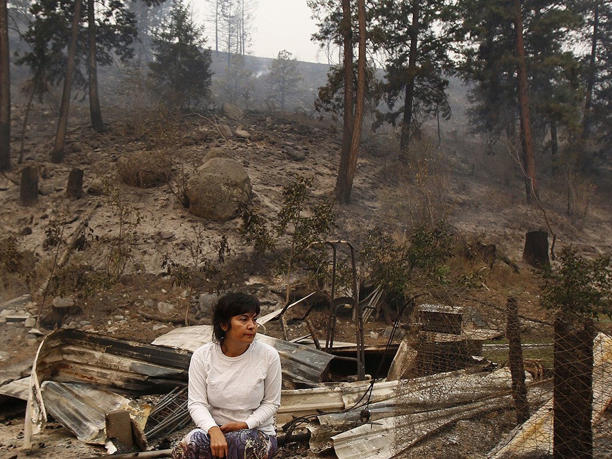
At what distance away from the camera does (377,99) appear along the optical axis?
22775mm

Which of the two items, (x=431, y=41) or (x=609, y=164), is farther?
(x=609, y=164)

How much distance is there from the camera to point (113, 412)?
526 centimetres

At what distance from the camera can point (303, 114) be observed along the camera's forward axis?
91.1 feet

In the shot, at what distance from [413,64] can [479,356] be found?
18751 millimetres

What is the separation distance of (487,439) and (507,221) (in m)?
18.2

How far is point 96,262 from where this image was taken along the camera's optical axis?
13425mm

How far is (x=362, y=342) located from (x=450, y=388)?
2.30 m

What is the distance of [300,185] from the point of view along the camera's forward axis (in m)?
11.3

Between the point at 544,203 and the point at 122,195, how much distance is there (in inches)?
713

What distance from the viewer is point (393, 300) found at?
39.3 ft

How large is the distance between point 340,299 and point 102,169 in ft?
34.1

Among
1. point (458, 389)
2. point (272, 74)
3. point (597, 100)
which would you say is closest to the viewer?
point (458, 389)

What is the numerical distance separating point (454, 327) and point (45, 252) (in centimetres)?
1202

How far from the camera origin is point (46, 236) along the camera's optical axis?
48.0 ft

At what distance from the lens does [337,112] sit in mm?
21726

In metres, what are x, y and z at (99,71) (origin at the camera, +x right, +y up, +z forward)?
(-20.55, 15.43, 51.67)

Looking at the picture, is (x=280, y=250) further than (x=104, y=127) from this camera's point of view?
No

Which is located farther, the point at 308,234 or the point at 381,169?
the point at 381,169

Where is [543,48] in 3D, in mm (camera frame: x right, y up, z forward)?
(9198, 6979, 23082)

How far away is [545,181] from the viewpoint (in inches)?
1170

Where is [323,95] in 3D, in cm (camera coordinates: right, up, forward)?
(52, 498, 2085)

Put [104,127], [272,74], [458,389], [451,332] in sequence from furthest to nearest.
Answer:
[272,74], [104,127], [451,332], [458,389]
